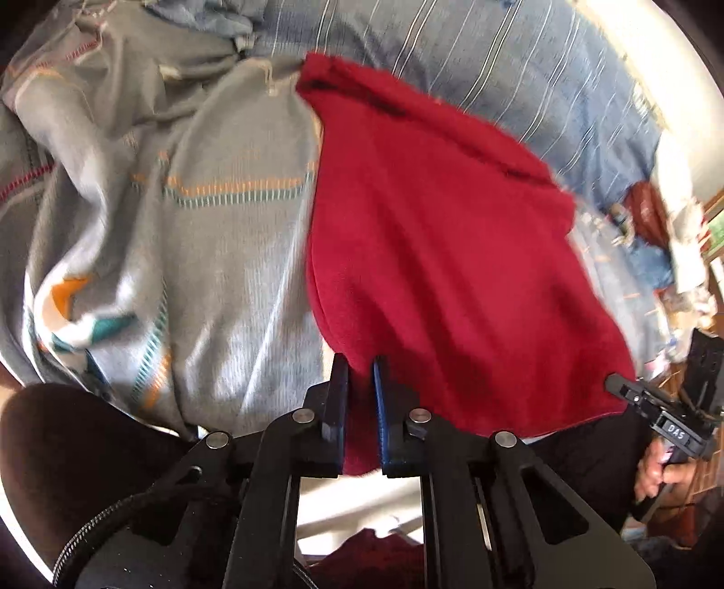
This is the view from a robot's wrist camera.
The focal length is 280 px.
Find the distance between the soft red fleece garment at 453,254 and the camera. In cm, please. 18 centimetres
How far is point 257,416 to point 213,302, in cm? 7 centimetres
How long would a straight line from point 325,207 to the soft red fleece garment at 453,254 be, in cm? 9 centimetres
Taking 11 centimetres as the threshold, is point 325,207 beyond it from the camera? yes
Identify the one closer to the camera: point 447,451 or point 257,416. point 447,451
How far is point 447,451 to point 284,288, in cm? 12 centimetres
